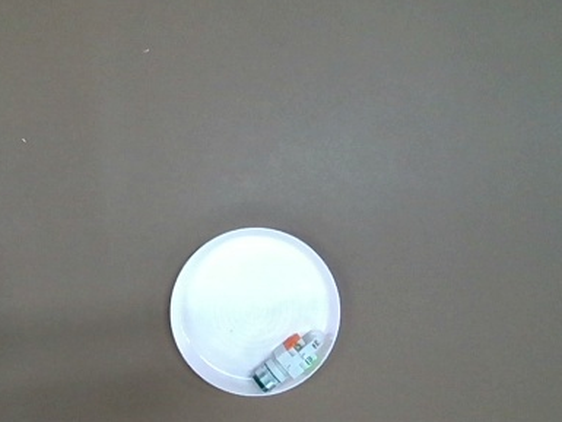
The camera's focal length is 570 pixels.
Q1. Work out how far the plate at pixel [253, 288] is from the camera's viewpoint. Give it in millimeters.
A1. Estimated at 626mm.

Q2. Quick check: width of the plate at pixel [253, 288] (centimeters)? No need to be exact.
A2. That'd be about 19cm.

